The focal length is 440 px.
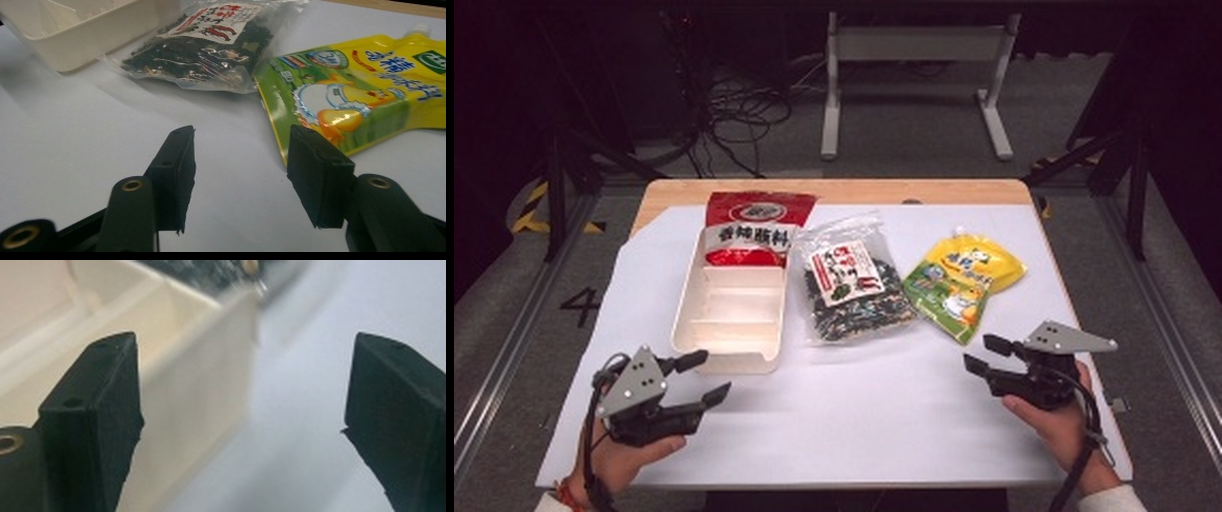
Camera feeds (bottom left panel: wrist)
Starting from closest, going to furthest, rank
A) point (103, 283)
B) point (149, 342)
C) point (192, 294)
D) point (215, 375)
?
point (215, 375)
point (192, 294)
point (149, 342)
point (103, 283)

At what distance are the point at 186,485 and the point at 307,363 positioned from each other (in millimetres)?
102

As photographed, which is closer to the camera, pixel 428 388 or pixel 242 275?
pixel 428 388

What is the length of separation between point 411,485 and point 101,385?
2.48 inches

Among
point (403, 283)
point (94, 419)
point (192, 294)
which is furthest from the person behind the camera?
point (403, 283)

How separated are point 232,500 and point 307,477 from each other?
37mm

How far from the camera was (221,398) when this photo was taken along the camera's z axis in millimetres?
186

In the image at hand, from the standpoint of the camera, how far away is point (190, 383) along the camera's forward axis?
0.16 metres

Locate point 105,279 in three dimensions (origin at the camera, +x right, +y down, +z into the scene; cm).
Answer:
(-7.1, -6.4, 25.9)

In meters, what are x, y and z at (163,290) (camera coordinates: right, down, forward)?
(-0.031, -0.050, 0.226)

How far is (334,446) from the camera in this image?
21.4 centimetres

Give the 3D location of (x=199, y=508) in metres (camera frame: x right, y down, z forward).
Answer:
(-0.011, 0.055, 0.195)

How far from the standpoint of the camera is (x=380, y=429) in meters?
0.10

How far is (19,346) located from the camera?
0.27 meters

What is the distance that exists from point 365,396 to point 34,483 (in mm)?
73

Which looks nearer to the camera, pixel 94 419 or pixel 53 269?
pixel 94 419

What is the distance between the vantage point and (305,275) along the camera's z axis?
312 millimetres

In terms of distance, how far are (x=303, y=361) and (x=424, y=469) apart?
177mm

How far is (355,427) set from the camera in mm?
109

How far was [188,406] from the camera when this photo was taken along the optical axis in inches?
6.52

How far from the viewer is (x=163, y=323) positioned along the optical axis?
236mm

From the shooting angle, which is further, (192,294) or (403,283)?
(403,283)

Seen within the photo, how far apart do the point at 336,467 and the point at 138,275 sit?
0.14 meters
